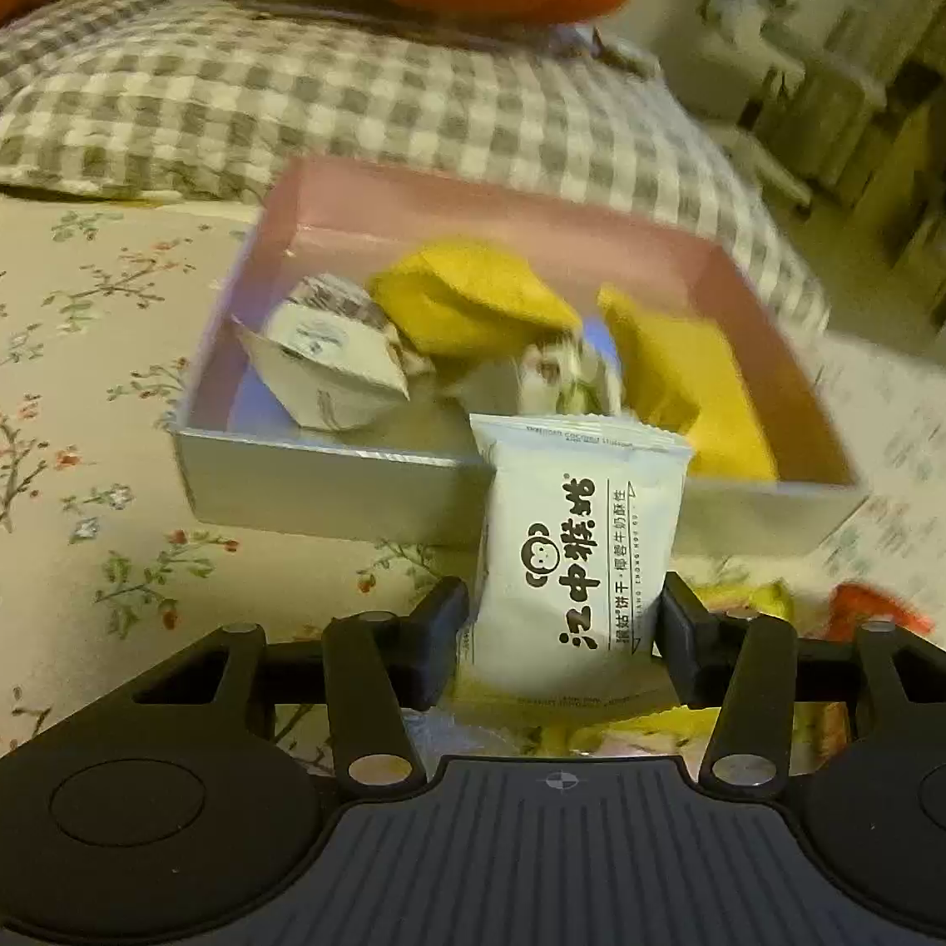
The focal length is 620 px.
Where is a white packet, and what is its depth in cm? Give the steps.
Location: (587, 493)
Opposite edges: (562, 719), (582, 417)
Apparent size = √((582 − 562)² + (719 − 417)²) = 303 px
True size ≈ 7.2 cm
Depth = focal length × true size / apparent size = 620 × 7.2 / 303 = 14.7 cm
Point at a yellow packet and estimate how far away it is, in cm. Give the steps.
Location: (463, 298)
Opposite edges: (425, 355), (523, 258)
Apparent size = √((523 − 425)² + (355 − 258)²) = 138 px
True size ≈ 4.8 cm
Depth = focal length × true size / apparent size = 620 × 4.8 / 138 = 21.6 cm
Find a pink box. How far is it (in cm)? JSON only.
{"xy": [412, 482], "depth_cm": 18.0}
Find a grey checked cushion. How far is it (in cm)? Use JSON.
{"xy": [195, 102], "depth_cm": 26.3}
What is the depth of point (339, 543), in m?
0.197
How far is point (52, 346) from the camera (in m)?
0.195
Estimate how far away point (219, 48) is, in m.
0.277
